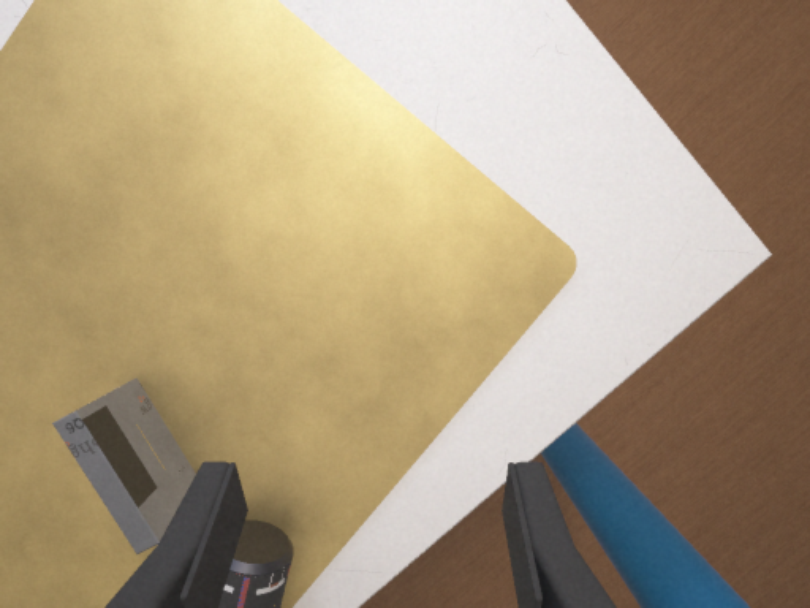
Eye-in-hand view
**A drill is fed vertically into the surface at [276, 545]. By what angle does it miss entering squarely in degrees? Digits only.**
90

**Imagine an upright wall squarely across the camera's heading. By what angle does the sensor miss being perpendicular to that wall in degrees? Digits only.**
8

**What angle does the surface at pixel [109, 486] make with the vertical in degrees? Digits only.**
89

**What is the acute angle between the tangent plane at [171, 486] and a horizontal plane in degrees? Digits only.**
90

